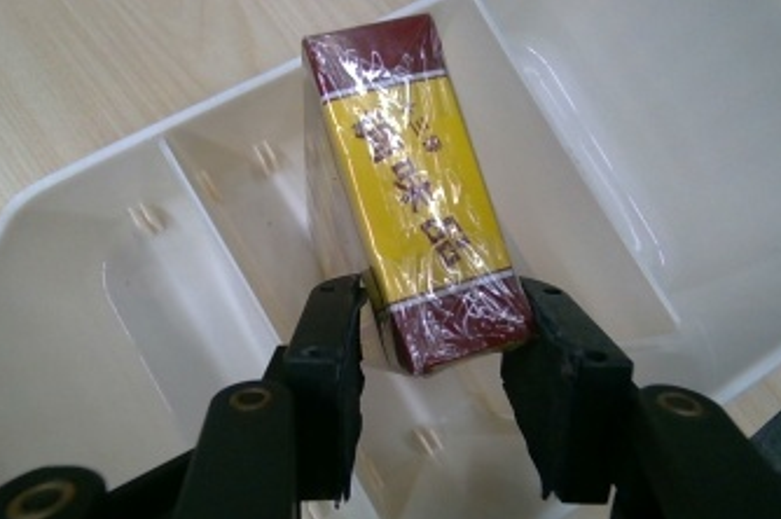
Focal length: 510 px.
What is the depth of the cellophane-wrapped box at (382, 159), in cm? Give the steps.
Real size ≈ 5.6 cm
Opposite edges: (338, 30), (450, 360)
Apparent size = √((450 - 338)² + (360 - 30)²) = 348 px
Depth = focal length · real size / apparent size = 510 · 5.6 / 348 = 8.2 cm
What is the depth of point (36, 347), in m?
0.145
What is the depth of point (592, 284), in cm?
19.8
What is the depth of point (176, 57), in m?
0.208
